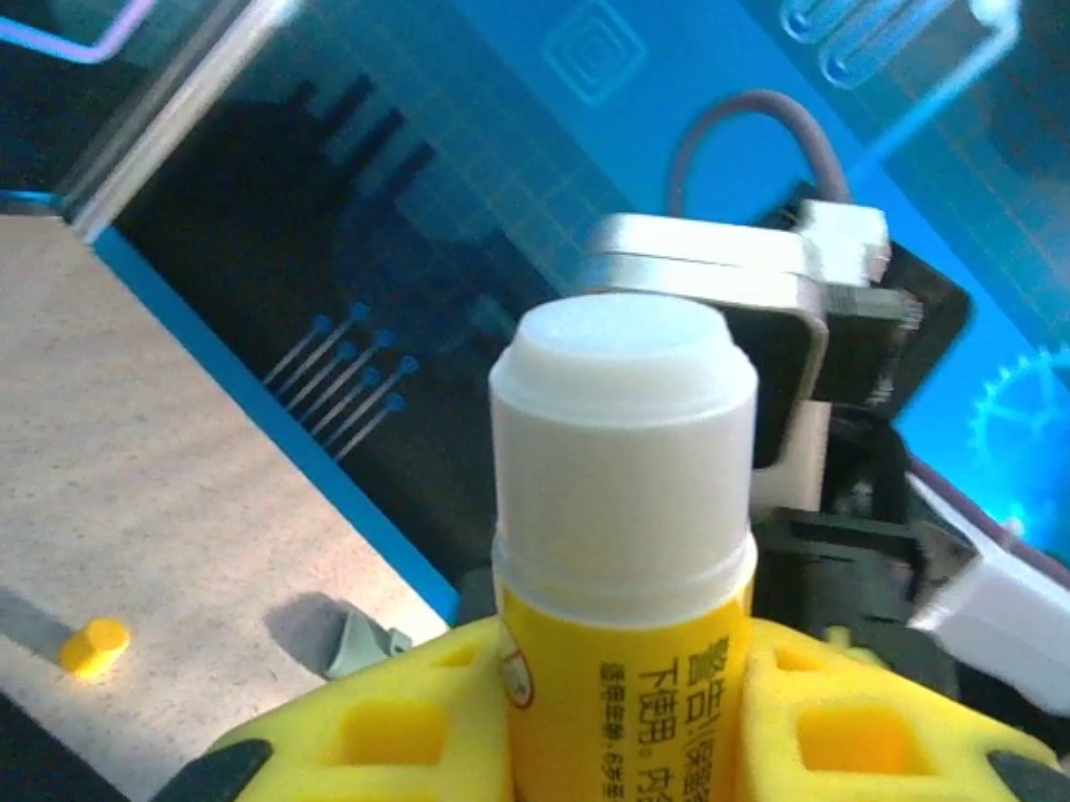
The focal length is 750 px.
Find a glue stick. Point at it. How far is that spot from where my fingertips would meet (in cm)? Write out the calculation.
Where the fingertips would meet: at (622, 667), depth ≈ 9.3 cm
Glue stick: at (623, 395), depth ≈ 5.7 cm
Forward = object depth - fingertip depth = 5.7 - 9.3 = -3.6 cm
Right of the fingertips ≈ 0.0 cm
Down from the fingertips ≈ -3.4 cm
Straight-line distance = √(forward² + right² + down²) = √((-3.6)² + 0.0² + (-3.4)²) = 5.0 cm
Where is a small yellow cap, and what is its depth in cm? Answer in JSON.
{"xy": [90, 651], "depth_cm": 42.4}
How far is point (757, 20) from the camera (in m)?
0.663
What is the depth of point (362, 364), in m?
0.776
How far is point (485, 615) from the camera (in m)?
0.136
